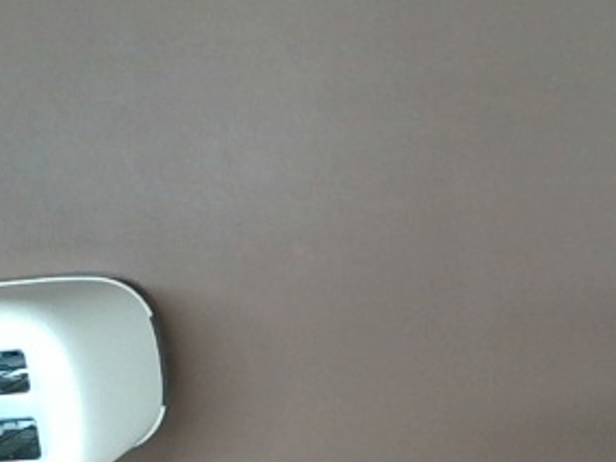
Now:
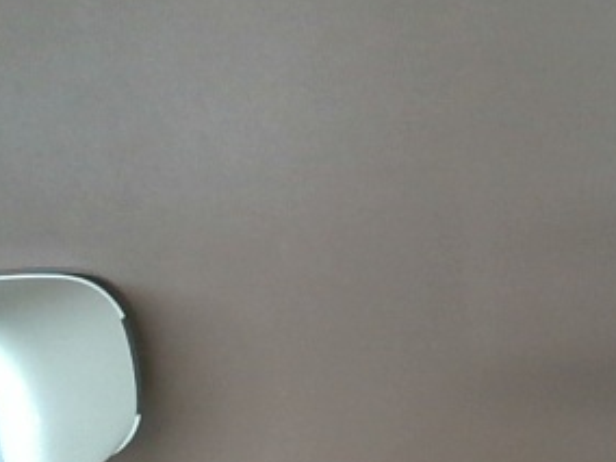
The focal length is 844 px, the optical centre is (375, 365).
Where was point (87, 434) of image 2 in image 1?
[120, 414]
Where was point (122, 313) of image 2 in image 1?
[150, 312]
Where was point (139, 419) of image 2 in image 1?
[165, 410]
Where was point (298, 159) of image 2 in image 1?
[310, 171]
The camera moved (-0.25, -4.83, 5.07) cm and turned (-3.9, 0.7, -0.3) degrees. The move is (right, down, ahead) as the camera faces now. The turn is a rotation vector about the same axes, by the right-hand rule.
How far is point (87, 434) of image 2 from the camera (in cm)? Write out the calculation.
Match in image 1: (120, 414)
Lens distortion: small
With the camera's turn undone = (120, 414) rotated by (3.9, -0.7, 0.3) degrees = (109, 355)
Disparity in y = 355 − 434 = -79 px
Pixels from centre = 355 − 365 = -10 px
Depth = (focal length × move down − pixels from centre × move ahead) ÷ disparity = (844 × (-4.83) − (-10) × 5.07) ÷ (-79) = (-4076.52 − (-50.7)) ÷ (-79) = -4025.82 ÷ (-79) = 51.0 cm
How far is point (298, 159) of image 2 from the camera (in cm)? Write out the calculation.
Match in image 1: (310, 171)
Lens distortion: small
With the camera's turn undone = (310, 171) rotated by (3.9, -0.7, 0.3) degrees = (300, 109)
Disparity in y = 109 − 159 = -50 px
Pixels from centre = 109 − 365 = -256 px
Depth = (focal length × move down − pixels from centre × move ahead) ÷ disparity = (844 × (-4.83) − (-256) × 5.07) ÷ (-50) = (-4076.52 − (-1297.92)) ÷ (-50) = -2778.6 ÷ (-50) = 55.6 cm
